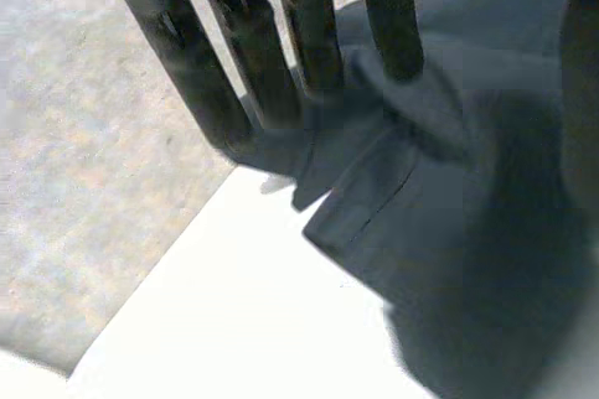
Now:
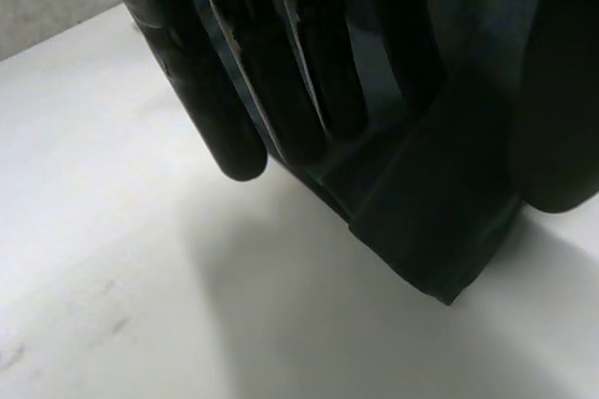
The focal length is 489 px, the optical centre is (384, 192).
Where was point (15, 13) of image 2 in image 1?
[171, 205]
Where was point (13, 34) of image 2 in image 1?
[174, 221]
